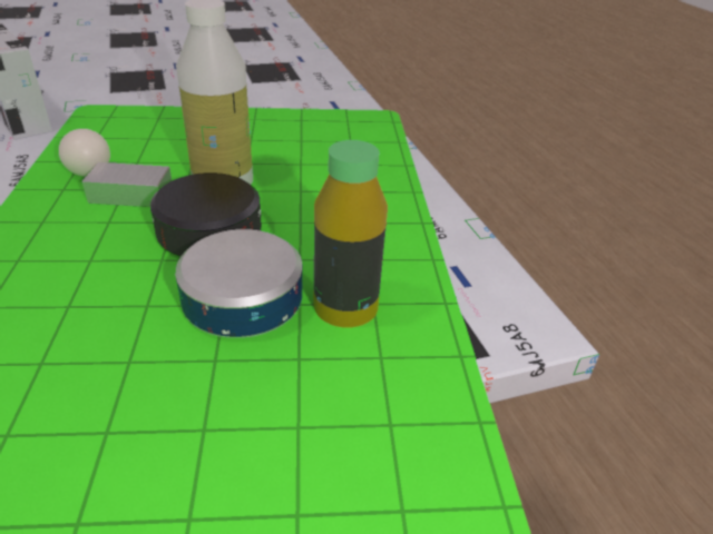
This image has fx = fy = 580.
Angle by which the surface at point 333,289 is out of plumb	0°
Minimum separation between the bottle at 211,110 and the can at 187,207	1.7cm
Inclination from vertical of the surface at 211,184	90°
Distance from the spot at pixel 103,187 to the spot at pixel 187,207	10.3cm
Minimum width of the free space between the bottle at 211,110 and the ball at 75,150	7.5cm
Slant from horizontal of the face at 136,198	90°
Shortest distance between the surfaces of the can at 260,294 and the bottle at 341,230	0.8cm
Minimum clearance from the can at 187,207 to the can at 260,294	0.7cm
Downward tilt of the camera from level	38°
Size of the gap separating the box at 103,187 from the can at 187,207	1.6cm
